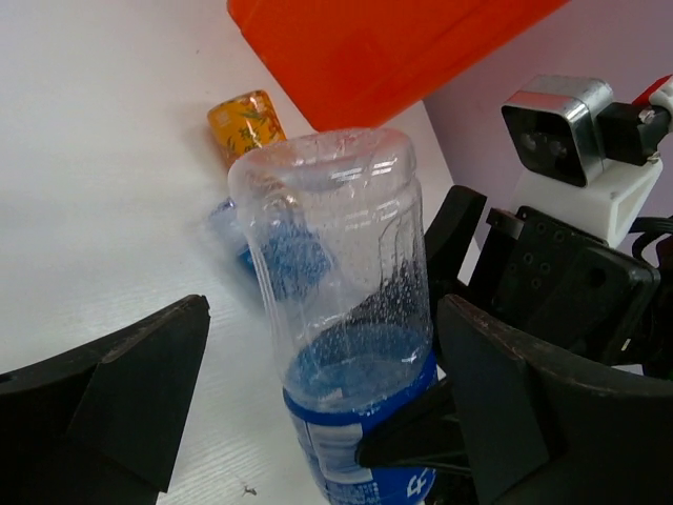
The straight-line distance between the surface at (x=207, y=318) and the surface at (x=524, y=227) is 0.145 meters.
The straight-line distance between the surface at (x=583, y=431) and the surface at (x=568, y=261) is 0.126 meters.
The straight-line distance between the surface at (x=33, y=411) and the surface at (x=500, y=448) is 0.093 meters.
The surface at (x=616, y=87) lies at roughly 0.610 meters from the camera.
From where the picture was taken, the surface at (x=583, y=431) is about 0.062 meters away.
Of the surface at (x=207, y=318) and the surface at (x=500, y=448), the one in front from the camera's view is the surface at (x=500, y=448).
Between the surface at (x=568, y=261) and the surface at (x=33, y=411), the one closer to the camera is the surface at (x=33, y=411).
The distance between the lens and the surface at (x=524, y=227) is 0.191 meters.
